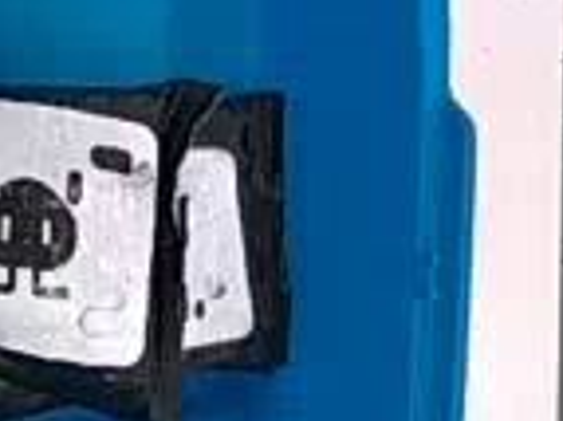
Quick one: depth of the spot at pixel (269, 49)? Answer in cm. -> 28.3 cm.
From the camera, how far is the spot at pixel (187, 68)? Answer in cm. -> 27.2 cm.
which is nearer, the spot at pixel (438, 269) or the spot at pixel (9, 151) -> The spot at pixel (9, 151).
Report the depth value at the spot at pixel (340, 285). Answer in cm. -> 26.9 cm.
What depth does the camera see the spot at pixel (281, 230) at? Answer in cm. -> 27.2 cm.
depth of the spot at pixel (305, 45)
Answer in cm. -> 27.5 cm.
